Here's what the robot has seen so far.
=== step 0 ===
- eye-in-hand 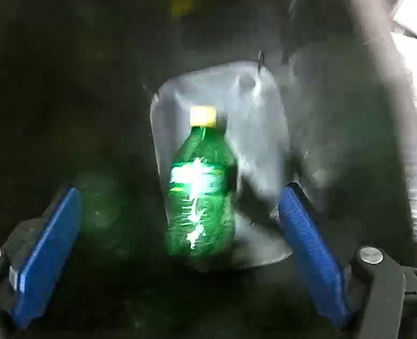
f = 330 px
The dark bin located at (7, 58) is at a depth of 17.0 cm.
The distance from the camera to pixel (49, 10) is 18.0 cm.
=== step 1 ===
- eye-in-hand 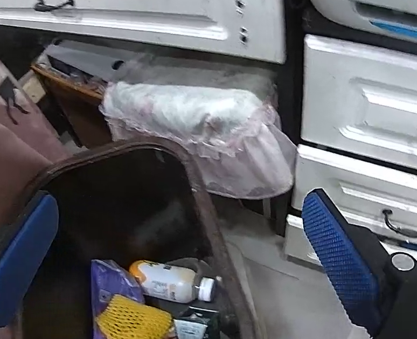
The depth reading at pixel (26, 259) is 8.2 cm.
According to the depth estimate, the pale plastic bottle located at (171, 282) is 51.0 cm from the camera.
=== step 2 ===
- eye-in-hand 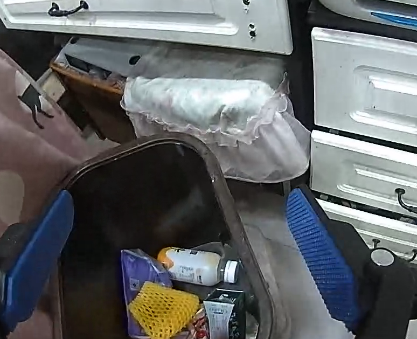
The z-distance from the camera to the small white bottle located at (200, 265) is 55.0 cm.
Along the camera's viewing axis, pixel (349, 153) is 47.2 cm out.
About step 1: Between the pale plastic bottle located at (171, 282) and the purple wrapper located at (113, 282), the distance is 9.5 cm.
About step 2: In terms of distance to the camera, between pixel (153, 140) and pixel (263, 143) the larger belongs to pixel (263, 143).
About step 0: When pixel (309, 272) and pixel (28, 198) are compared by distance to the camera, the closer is pixel (309, 272).
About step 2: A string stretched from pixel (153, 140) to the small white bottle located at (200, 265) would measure 25.5 cm.
